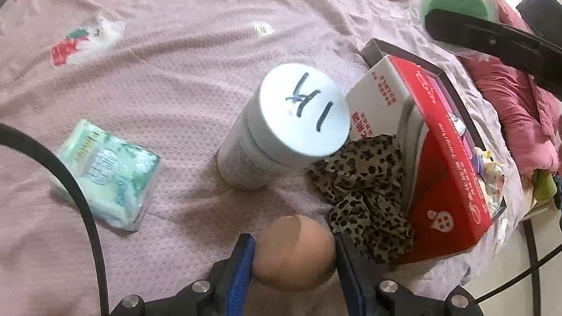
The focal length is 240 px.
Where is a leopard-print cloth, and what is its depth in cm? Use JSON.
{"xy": [359, 179], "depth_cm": 18.6}
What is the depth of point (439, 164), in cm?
16.3
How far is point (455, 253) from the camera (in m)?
0.151
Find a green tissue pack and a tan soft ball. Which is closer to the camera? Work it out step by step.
Green tissue pack: at (114, 172), depth ≈ 12.0 cm
Tan soft ball: at (295, 253), depth ≈ 9.6 cm
Comparison: 9.6 < 12.0
Closer to the camera: tan soft ball
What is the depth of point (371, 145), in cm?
18.1
